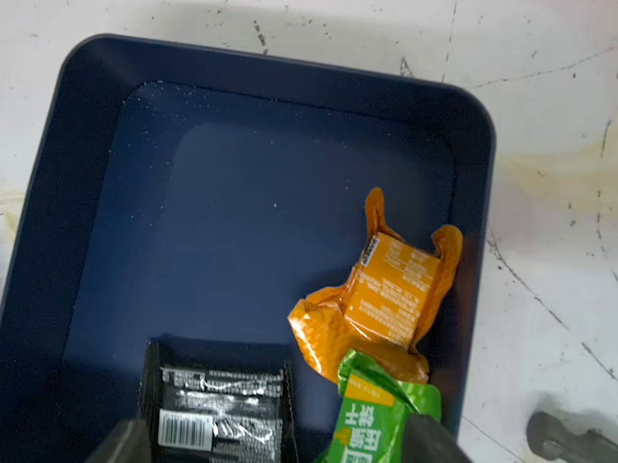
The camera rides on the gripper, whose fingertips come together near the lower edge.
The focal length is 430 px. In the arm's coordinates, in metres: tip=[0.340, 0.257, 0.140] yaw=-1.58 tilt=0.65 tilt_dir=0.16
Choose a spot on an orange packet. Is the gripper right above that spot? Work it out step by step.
Orange packet: at (375, 315)
Where the gripper would land: (301, 358)
Gap right in the picture ≈ 0.034 m
Gap up in the picture ≈ 0.020 m
Picture right, in the arm's axes = (cos(yaw), sin(yaw)) = (cos(-1.58), sin(-1.58)) = (-0.009, -1.000)
Picture up, in the arm's axes = (-sin(yaw), cos(yaw)) = (1.000, -0.009)
Move = gap right · picture right + gap up · picture up = 0.034 · (-0.009, -1.000) + 0.020 · (1.000, -0.009) = (0.020, -0.034) m
New position = tip + move = (0.340, 0.257) + (0.020, -0.034) = (0.360, 0.223) m
Length of the move = √(0.020² + (-0.034)²) = 0.039 m
Lined up (within 0.02 m)? 0.039 ≥ 0.02, so no
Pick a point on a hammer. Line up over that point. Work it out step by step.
Hammer: at (602, 462)
Where the gripper would land: (301, 358)
Gap right in the picture ≈ 0.128 m
Gap up in the picture ≈ -0.036 m
Picture right, in the arm's axes = (cos(yaw), sin(yaw)) = (cos(-1.58), sin(-1.58)) = (-0.009, -1.000)
Picture up, in the arm's axes = (-sin(yaw), cos(yaw)) = (1.000, -0.009)
Move = gap right · picture right + gap up · picture up = 0.128 · (-0.009, -1.000) + (-0.036) · (1.000, -0.009) = (-0.037, -0.128) m
New position = tip + move = (0.340, 0.257) + (-0.037, -0.128) = (0.303, 0.129) m
Length of the move = √((-0.037)² + (-0.128)²) = 0.133 m
Lined up to begin with (within 0.02 m)? 0.133 ≥ 0.02, so no
